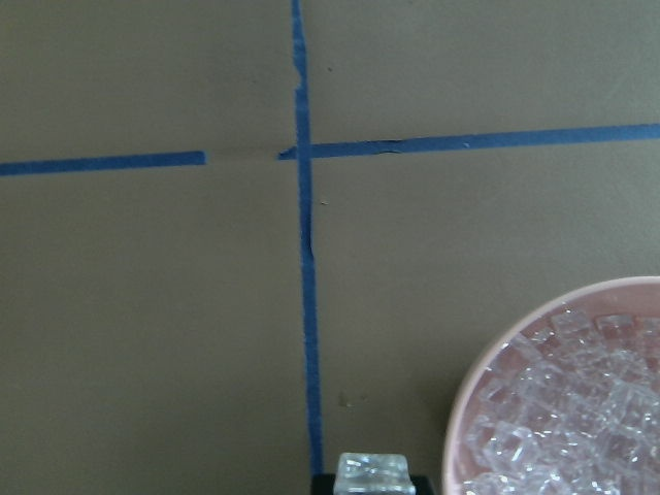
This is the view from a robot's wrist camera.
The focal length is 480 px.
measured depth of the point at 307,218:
34 centimetres.
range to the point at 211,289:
34 centimetres.
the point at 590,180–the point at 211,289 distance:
27 centimetres.
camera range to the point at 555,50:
33 centimetres.
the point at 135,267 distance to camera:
35 centimetres.
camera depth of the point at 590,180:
32 centimetres.
